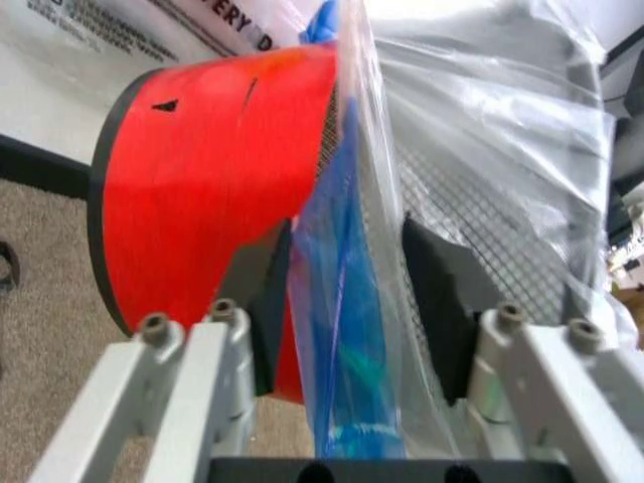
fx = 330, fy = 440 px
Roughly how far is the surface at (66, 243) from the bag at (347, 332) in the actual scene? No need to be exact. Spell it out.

seventeen inches

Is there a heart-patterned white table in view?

No, there isn't.

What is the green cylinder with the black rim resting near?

The cylinder with the black rim is red, not green, and it is near clear plastic bags.

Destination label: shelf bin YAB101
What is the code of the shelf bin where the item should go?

YAB101

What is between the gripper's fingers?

Clear and blue plastic film

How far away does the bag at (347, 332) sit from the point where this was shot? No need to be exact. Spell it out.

six inches

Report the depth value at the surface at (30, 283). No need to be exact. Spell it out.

fourteen inches

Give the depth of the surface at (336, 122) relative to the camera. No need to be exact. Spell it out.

six inches

